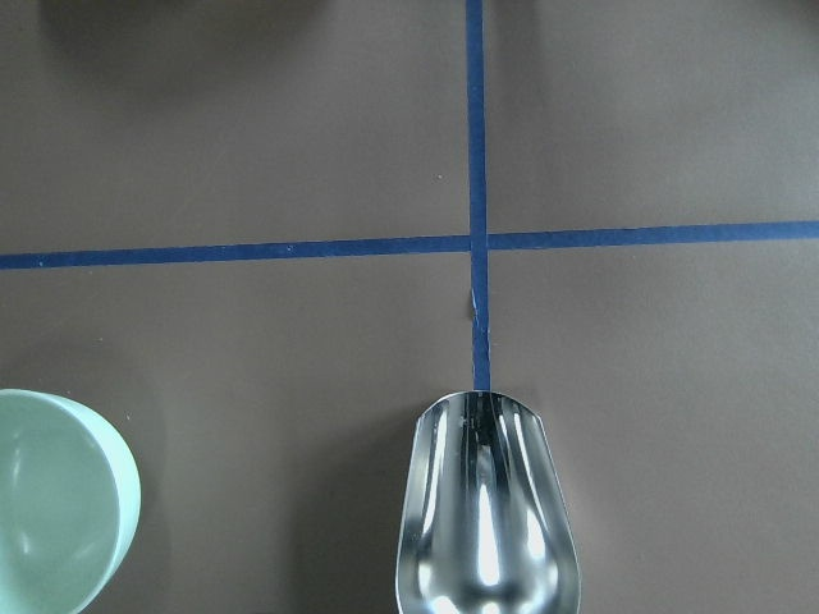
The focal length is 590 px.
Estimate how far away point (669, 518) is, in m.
0.34
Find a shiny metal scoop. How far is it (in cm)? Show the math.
Position in the image: (484, 544)
Edge pixels: (405, 502), (562, 502)
Size in the image = 562 - 405 = 157 px
True size: about 8.9 cm
Distance = focal length * true size / size in the image = 590 * 8.9 / 157 = 33.4 cm
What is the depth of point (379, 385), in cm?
36.4
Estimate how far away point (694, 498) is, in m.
0.34
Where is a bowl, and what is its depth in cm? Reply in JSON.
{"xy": [69, 479], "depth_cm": 37.4}
